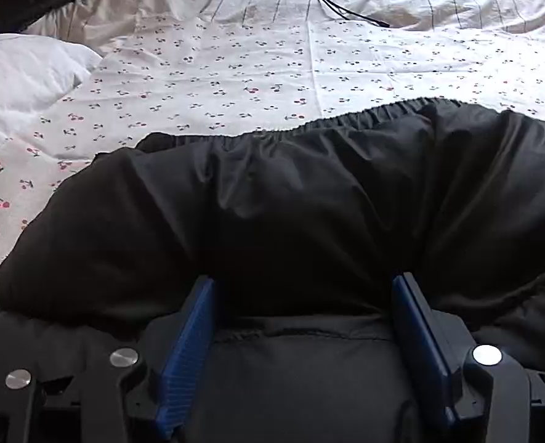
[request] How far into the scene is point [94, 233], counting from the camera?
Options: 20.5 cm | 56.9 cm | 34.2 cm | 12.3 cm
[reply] 12.3 cm
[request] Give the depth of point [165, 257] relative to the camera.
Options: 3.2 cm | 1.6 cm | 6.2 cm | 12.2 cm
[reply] 12.2 cm
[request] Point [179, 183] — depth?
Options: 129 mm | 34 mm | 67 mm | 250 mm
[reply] 129 mm
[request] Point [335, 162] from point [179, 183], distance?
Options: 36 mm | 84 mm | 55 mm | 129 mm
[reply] 55 mm
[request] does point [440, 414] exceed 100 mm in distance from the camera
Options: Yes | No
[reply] No
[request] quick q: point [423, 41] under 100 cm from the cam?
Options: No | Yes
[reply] Yes
